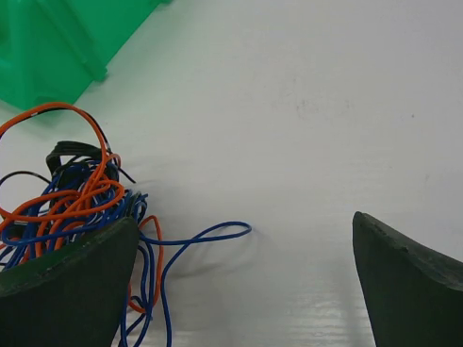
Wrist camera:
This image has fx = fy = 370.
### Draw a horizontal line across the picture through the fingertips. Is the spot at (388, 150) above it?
yes

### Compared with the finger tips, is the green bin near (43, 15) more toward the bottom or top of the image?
top

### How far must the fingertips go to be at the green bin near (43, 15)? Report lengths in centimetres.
17.1 centimetres

